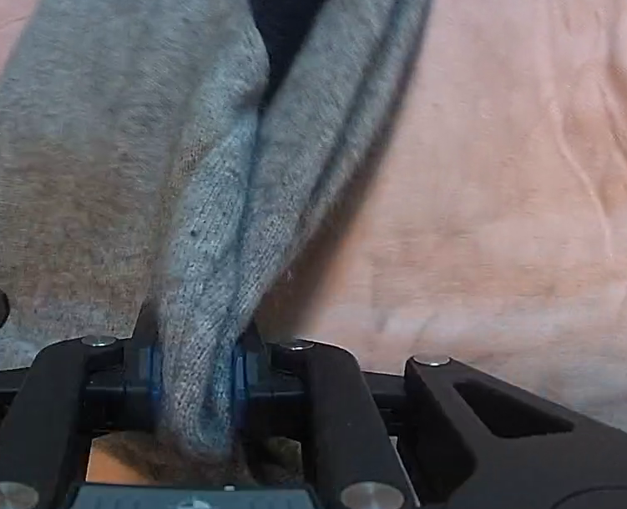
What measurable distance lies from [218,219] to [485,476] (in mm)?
80

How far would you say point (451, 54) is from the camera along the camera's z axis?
187 millimetres

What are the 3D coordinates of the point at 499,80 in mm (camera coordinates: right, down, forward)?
(57, -49, 175)

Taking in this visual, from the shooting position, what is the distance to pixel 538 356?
136 mm

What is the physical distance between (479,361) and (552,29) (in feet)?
0.333

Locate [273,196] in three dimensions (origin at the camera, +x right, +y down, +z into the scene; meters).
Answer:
(-0.009, -0.013, 0.135)

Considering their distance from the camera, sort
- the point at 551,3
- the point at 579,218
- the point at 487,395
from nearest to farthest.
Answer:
1. the point at 487,395
2. the point at 579,218
3. the point at 551,3

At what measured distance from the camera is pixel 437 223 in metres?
0.164

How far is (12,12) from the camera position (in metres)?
0.418

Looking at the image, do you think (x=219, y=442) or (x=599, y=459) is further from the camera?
(x=219, y=442)

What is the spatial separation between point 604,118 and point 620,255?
1.54 inches

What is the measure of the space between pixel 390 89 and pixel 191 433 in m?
0.117

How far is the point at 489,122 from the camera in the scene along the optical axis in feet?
0.559

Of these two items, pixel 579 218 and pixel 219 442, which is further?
pixel 579 218

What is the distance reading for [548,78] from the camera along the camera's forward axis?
165 mm

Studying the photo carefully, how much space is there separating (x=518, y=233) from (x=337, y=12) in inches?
3.29

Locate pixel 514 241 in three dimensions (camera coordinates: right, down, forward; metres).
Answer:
(0.051, -0.002, 0.151)

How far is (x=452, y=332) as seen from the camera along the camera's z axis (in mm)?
149

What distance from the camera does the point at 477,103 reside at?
17.5 cm

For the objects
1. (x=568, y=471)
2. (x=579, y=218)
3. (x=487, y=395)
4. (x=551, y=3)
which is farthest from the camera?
(x=551, y=3)

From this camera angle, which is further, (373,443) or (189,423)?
(189,423)

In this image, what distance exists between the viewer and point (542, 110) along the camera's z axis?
6.39 inches
